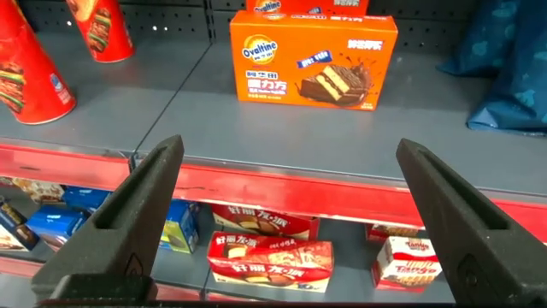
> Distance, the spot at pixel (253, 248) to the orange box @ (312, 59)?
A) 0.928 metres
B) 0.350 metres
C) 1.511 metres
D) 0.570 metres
B) 0.350 metres
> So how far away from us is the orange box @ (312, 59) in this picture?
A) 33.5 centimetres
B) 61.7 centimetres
A) 33.5 centimetres
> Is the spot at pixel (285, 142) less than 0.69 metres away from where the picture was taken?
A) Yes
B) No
A) Yes
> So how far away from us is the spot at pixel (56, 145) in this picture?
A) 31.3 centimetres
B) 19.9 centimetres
A) 31.3 centimetres
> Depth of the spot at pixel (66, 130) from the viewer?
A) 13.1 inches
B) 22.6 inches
A) 13.1 inches
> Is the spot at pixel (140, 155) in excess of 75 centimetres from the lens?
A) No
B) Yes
A) No
